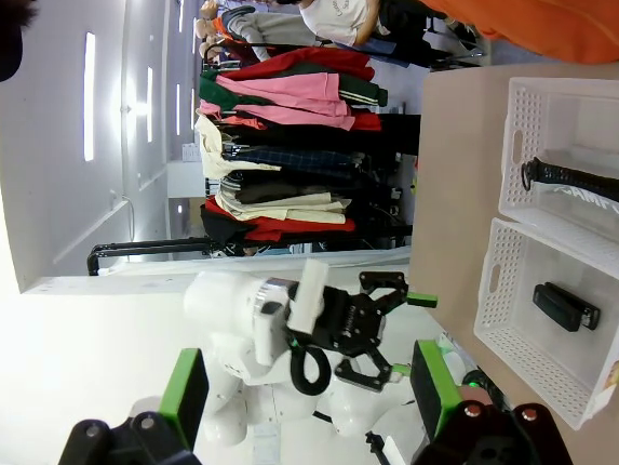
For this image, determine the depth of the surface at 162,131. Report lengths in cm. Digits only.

619.6

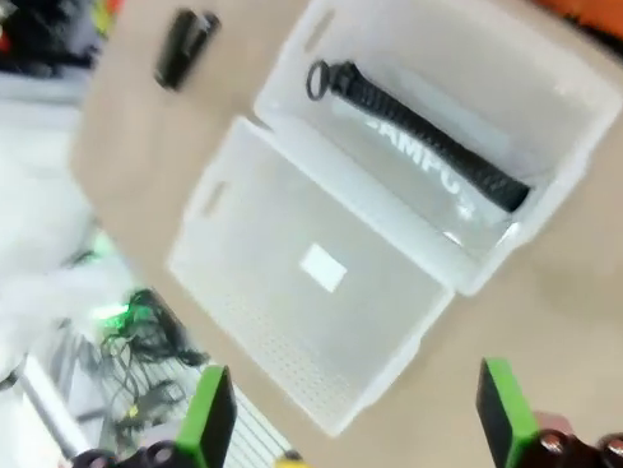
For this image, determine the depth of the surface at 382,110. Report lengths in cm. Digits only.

37.8

